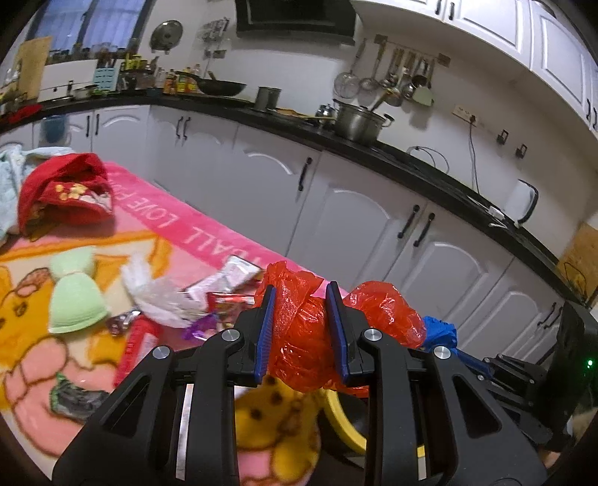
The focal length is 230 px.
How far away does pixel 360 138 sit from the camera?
3.144 ft

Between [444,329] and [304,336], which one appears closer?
[304,336]

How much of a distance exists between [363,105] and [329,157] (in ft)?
2.06

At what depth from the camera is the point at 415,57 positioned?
0.84m

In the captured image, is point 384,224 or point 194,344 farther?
point 384,224

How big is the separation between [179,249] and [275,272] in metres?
0.26

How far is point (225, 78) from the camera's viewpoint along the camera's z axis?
1.39 meters

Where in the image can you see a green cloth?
(75, 299)

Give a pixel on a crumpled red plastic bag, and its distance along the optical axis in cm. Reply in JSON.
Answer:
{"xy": [310, 337], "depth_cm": 9.9}

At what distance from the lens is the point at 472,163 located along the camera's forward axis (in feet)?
2.99

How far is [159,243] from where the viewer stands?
1.067 feet

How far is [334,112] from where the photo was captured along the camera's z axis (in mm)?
1070

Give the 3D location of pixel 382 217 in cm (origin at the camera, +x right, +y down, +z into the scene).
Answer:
(27.8, -6.6, 72.6)

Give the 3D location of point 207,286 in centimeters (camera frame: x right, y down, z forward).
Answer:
(-11.1, 5.9, 26.0)

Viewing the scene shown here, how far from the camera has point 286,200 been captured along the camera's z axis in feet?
2.89

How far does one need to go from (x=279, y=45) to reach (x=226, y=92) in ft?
1.71

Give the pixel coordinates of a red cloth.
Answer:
[64, 191]

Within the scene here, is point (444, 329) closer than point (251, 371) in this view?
No

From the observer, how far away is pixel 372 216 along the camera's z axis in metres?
0.74

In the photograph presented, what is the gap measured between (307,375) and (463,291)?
2.699 feet

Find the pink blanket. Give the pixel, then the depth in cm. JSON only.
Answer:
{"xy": [179, 228], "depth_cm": 37.7}
